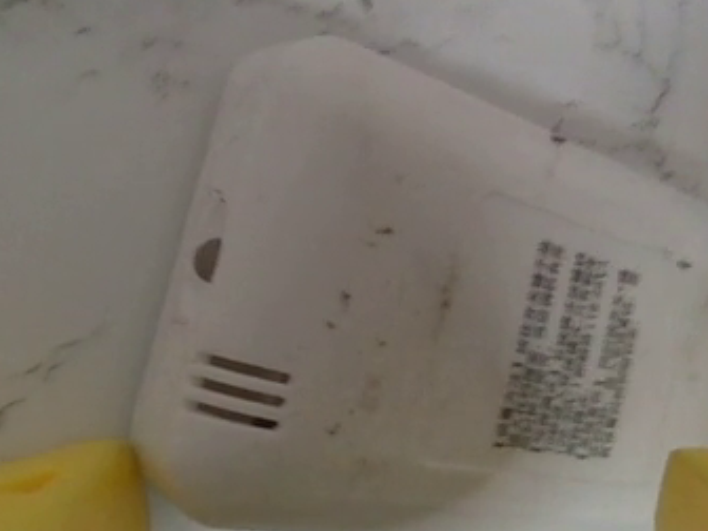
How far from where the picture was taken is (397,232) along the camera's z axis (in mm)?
91

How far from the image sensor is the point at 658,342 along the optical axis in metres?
0.111

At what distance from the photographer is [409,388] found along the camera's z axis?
0.093 metres

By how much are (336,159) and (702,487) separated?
51 millimetres

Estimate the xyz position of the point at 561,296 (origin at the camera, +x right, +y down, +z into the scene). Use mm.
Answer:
(26, 4, 102)

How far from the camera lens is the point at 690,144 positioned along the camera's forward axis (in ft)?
0.450

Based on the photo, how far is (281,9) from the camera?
0.099 m

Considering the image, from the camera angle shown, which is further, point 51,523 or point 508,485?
point 508,485

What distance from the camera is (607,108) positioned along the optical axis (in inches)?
5.00

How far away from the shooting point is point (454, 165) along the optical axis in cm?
9.4

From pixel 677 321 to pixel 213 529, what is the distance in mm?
67

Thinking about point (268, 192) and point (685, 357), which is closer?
point (268, 192)

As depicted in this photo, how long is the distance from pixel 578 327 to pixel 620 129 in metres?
0.042

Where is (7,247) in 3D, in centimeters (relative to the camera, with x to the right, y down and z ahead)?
(-3.6, -0.2, 8.7)

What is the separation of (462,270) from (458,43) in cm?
3.6

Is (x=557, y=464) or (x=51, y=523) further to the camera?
(x=557, y=464)

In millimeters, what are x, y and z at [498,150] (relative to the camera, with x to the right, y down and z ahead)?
(17, -14, 97)

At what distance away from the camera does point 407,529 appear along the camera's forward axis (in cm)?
9.8

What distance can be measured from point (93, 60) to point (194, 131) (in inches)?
0.53

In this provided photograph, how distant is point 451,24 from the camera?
0.111 metres
